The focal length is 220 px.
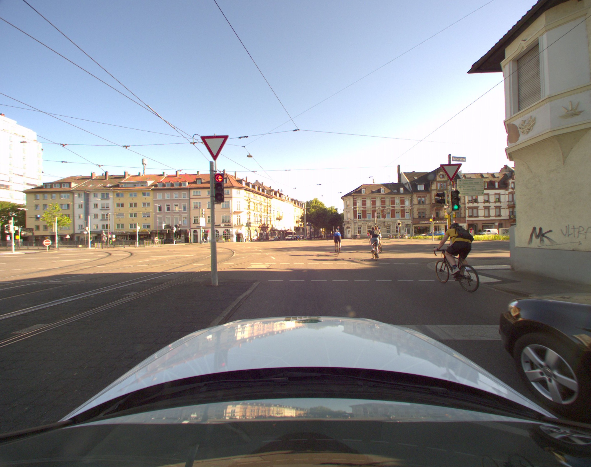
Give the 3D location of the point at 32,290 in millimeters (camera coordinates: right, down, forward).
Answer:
(-7323, 1575, 6067)

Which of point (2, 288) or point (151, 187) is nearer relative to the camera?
point (2, 288)

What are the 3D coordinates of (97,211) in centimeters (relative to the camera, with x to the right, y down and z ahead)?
(-5370, -547, 5863)

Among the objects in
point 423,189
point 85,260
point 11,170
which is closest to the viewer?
point 85,260

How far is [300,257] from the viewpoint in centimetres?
1344

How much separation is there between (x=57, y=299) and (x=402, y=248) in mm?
19982

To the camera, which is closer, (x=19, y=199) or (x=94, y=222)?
(x=94, y=222)

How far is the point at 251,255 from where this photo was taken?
1504 centimetres

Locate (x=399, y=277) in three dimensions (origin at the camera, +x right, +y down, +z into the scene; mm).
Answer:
(3362, 1498, 7425)

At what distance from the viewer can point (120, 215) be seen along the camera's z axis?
192 ft

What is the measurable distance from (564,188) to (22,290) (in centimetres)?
1515

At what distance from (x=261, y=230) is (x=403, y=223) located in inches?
1593

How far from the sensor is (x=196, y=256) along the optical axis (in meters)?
15.4

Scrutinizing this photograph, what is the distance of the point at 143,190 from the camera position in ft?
190

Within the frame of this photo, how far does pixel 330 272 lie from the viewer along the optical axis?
8354 millimetres

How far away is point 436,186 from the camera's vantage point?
186ft

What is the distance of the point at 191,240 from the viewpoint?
58243 millimetres

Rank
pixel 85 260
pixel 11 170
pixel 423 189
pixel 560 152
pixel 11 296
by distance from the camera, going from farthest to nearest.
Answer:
1. pixel 11 170
2. pixel 423 189
3. pixel 85 260
4. pixel 560 152
5. pixel 11 296

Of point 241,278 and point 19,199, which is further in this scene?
point 19,199

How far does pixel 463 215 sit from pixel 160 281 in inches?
2698

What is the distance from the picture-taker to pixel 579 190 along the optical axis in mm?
5791

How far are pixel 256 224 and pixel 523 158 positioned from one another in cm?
6287

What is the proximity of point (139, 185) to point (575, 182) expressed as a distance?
73.8 meters
